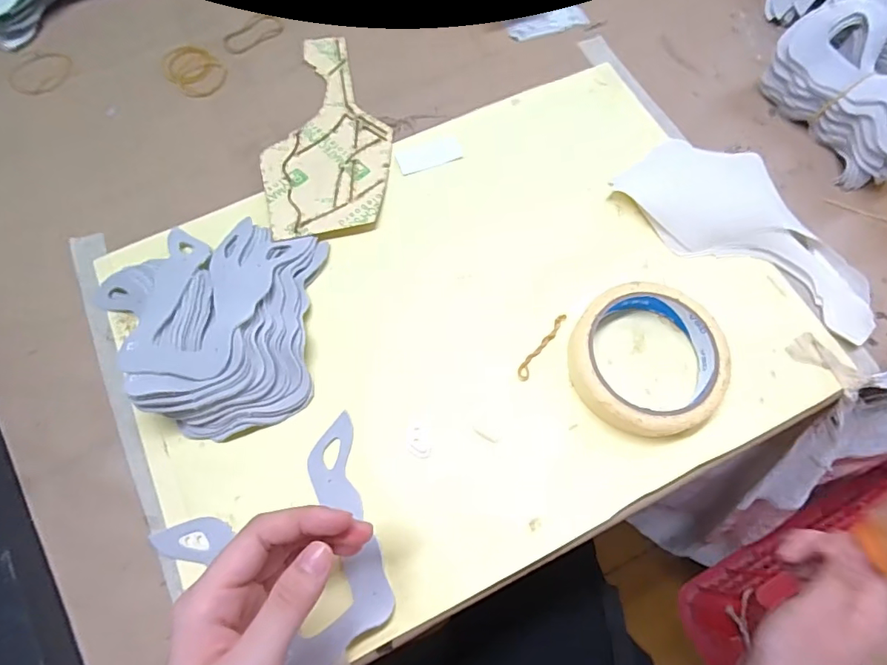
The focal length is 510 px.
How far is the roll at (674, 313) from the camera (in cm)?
33.0
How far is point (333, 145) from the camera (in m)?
0.403
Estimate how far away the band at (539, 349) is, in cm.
34.2
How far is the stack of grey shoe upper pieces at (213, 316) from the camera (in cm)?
32.9
